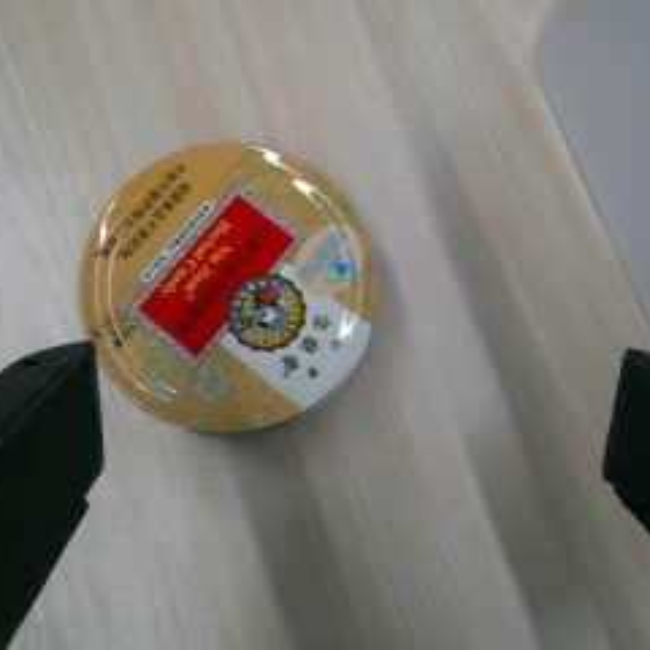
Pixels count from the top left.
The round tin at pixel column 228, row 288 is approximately 69 mm in width.
